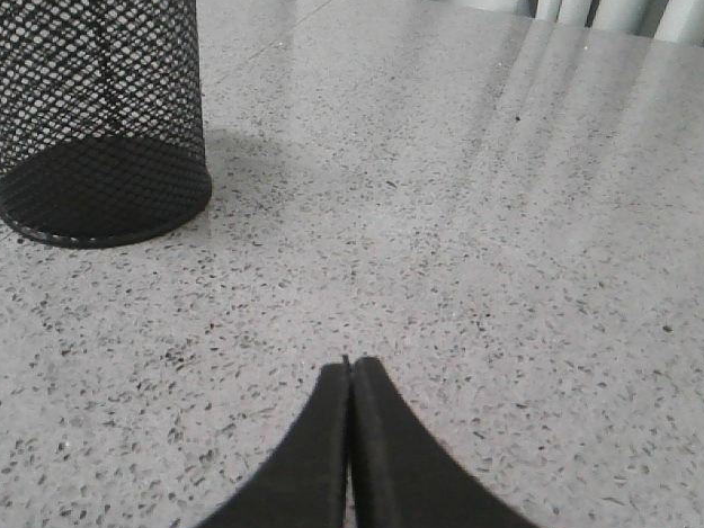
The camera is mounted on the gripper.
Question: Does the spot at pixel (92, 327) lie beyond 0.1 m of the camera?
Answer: Yep

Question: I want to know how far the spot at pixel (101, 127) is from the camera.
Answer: The camera sees the spot at pixel (101, 127) at a depth of 19.0 cm.

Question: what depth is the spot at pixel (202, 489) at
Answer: From the viewpoint of this photo, the spot at pixel (202, 489) is 14.1 cm away.

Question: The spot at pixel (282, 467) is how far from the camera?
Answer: The estimated depth of the spot at pixel (282, 467) from the camera is 7.6 cm.

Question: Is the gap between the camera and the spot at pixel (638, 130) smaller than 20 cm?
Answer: Nope

